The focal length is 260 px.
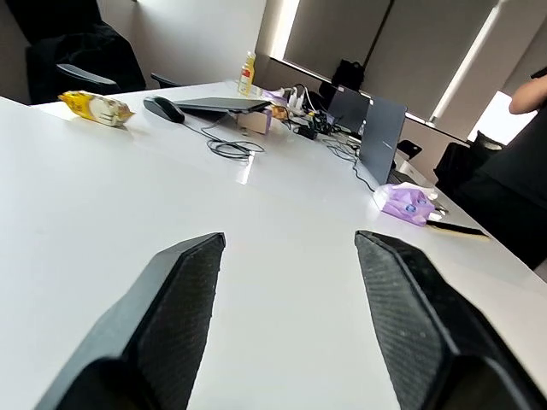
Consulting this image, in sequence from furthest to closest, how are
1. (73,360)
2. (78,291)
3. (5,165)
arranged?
1. (5,165)
2. (78,291)
3. (73,360)

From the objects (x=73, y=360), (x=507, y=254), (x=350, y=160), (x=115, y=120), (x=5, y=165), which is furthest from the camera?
(x=350, y=160)

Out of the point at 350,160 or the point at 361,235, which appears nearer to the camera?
the point at 361,235

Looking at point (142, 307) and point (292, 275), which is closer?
point (142, 307)

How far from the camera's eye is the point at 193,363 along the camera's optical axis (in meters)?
0.074

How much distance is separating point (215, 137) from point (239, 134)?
11.8 centimetres

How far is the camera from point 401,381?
6.6 centimetres

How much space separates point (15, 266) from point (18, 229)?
0.049m

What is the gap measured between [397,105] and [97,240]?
77.3 cm

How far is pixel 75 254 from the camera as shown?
0.769ft

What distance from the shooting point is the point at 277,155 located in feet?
2.340

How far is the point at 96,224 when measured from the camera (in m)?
0.272

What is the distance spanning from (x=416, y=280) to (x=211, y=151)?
0.561 metres

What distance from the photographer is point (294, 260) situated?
1.127ft

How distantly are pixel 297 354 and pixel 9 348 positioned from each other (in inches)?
7.98

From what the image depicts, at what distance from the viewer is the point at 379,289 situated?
0.266 feet

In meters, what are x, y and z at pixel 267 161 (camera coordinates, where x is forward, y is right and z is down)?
(0.649, -0.039, -0.154)

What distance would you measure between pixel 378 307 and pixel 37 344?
0.709 feet

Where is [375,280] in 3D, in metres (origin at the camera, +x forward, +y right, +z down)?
(0.085, 0.030, 0.019)

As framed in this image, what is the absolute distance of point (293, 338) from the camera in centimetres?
24.3

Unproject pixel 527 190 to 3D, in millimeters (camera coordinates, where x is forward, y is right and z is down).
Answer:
(834, 791, -105)

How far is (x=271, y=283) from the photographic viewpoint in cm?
29.3

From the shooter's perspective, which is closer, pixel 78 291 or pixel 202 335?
pixel 202 335
